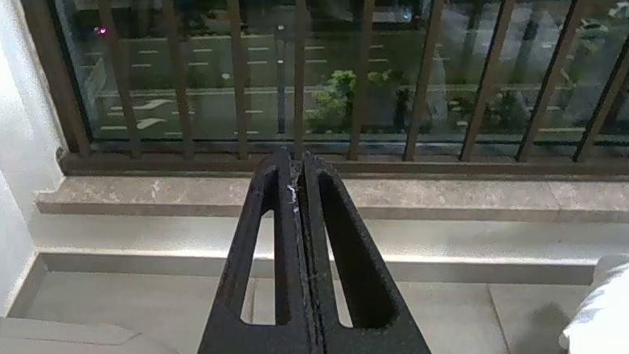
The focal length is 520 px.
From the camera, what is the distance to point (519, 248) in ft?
4.352

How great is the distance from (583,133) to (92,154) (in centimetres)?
112.5

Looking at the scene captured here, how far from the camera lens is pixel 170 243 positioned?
1.298 metres

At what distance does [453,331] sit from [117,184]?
86.7 cm

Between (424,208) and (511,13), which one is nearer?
(511,13)

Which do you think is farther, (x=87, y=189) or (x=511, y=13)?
(x=87, y=189)

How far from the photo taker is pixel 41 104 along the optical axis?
1103mm

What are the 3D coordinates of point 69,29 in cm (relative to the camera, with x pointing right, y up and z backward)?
(-52.0, 31.5, -106.6)

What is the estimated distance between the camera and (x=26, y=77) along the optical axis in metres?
1.041

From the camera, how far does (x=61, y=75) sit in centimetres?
109.4

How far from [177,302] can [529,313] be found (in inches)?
33.80

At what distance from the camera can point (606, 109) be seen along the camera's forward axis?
1.171m

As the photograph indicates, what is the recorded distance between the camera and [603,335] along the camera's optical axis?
0.819 m

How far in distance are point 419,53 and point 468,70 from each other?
11.1 cm

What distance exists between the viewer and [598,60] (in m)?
1.119

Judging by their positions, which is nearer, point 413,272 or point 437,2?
point 437,2

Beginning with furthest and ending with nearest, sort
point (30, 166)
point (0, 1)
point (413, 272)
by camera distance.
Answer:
1. point (413, 272)
2. point (30, 166)
3. point (0, 1)

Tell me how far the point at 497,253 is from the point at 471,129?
1.109 feet

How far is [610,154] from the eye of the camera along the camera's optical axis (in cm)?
126.6

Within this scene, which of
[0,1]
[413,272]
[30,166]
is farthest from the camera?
[413,272]

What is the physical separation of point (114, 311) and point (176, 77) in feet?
1.988

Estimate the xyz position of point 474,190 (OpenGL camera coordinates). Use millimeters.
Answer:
(357, -30, -1241)

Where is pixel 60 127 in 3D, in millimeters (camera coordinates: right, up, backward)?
(-596, 118, -1173)
